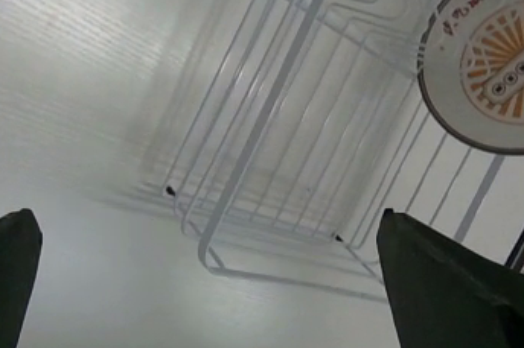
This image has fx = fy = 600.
What is the fingertip distance to the dish rack seen at (309, 134)? Measure in millimetres. Number only. Answer: 444
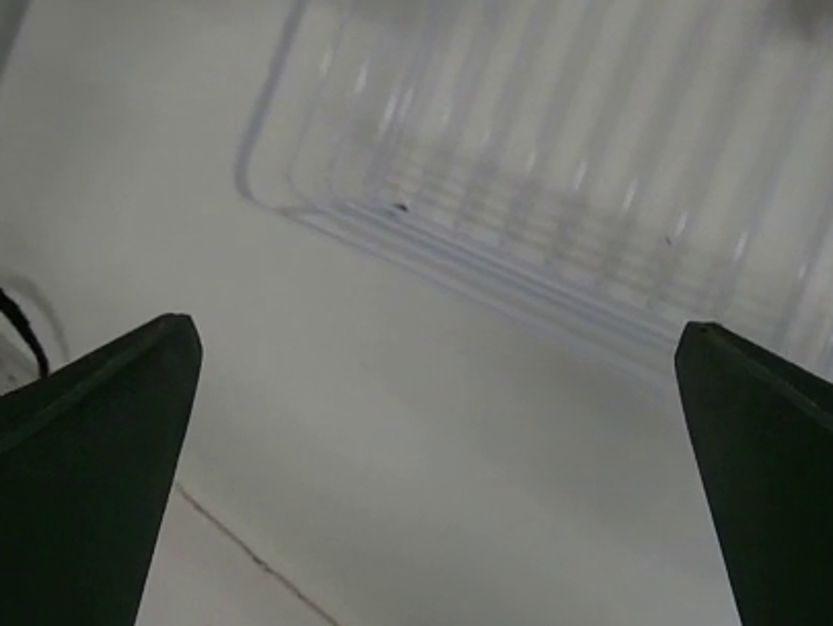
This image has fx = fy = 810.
What is the fingertip distance to the dish rack seen at (558, 89)? Measure in millimetres. Number only. Answer: 343
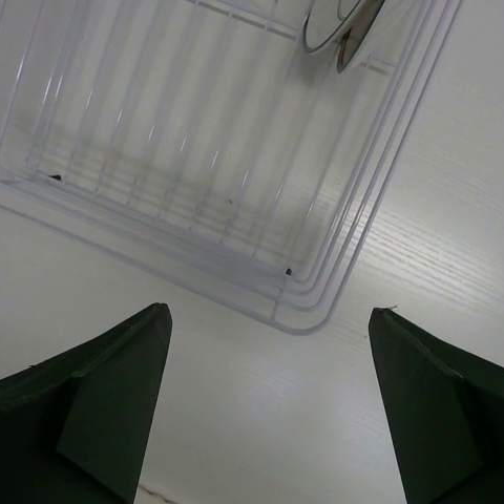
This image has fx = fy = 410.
What is the fingertip distance to the dish rack seen at (209, 152)? Measure in millimetres. Number only. Answer: 257
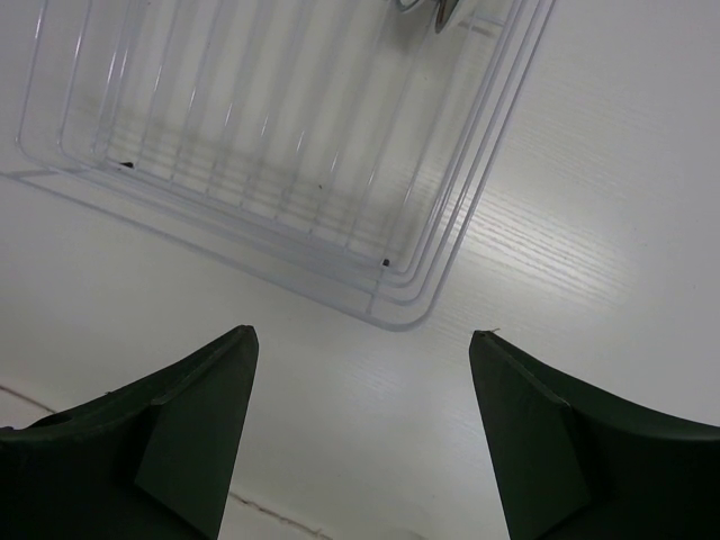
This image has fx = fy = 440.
What is the fingertip distance to the dish rack seen at (306, 141)? Measure in millimetres. Number only. Answer: 250
